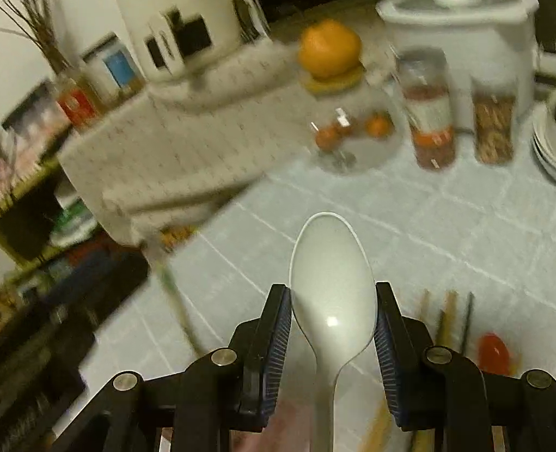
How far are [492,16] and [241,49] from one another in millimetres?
484

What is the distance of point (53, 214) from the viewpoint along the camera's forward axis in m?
0.89

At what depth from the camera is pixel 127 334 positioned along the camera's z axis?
0.42m

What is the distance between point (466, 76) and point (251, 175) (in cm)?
47.4

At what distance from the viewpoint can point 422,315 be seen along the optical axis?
0.28 m

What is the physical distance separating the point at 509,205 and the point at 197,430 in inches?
14.83

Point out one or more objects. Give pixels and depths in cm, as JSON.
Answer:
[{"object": "white plastic spoon", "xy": [333, 293], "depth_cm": 12.1}, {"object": "grey checked counter", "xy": [548, 261], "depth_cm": 24.9}]

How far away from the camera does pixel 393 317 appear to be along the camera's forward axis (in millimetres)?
96

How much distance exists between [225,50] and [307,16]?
7.21 inches

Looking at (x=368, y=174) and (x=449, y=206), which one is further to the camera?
(x=368, y=174)

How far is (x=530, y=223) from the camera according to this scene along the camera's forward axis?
283 mm

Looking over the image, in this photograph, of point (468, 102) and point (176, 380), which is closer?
point (176, 380)

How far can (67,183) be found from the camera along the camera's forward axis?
2.787ft

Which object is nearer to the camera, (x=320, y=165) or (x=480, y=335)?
(x=480, y=335)

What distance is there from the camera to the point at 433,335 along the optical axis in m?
0.27

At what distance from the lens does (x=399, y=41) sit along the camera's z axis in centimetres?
37.2

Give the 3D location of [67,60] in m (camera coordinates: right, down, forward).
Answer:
(-0.657, -0.471, 0.775)

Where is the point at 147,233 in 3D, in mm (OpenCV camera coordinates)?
(-330, 21, 804)
